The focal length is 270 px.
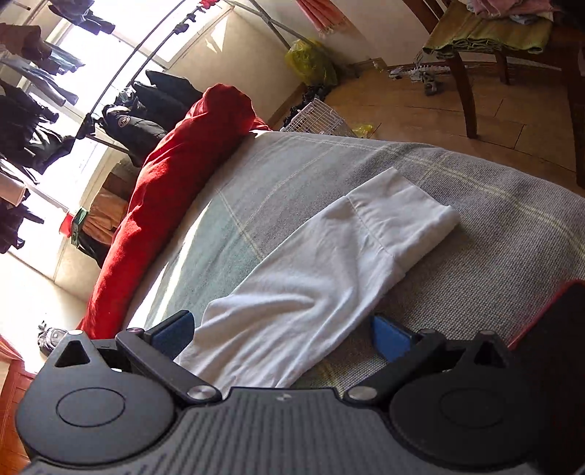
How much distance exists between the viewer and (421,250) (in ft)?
0.481

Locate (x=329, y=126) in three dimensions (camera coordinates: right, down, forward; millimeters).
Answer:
(159, -420, 841)

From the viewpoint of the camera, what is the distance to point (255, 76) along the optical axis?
2008mm

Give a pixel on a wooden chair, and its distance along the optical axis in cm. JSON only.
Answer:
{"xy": [465, 100], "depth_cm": 57.0}

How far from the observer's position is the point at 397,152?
219 mm

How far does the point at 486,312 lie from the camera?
101 millimetres

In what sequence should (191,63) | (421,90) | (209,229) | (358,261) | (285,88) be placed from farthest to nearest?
(285,88), (191,63), (421,90), (209,229), (358,261)

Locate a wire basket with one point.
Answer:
(318,117)

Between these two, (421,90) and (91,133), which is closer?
(421,90)

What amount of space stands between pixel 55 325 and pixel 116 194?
4.529 ft

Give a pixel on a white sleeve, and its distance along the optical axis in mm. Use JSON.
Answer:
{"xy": [329, 263], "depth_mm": 190}

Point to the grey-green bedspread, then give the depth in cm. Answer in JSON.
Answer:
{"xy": [475, 219], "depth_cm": 13.3}

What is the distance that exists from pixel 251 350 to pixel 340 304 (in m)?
0.082

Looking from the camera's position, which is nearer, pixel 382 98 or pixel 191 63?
pixel 382 98

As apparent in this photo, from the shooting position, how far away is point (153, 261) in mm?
610

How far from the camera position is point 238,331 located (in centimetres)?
22.2

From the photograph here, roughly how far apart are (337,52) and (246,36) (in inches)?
35.77

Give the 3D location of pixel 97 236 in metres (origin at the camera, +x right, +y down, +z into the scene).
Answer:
(-1.281, -0.105, 1.575)

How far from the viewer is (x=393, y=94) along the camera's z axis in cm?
114.0

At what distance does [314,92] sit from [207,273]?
1.919 meters

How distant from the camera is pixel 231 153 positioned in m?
0.590
